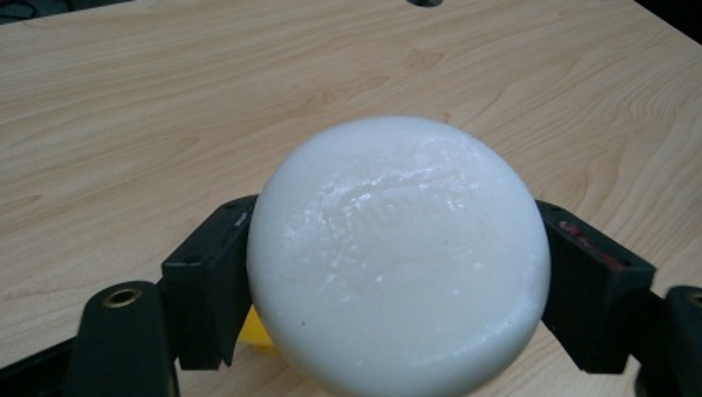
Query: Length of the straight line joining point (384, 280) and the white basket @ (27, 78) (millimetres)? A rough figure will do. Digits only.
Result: White basket not found
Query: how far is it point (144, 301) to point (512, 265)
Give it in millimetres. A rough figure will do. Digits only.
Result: 70
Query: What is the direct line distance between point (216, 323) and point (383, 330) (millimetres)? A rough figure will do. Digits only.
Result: 32
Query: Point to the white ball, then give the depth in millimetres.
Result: (398, 257), 72 millimeters
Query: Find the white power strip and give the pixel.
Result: Not in the image
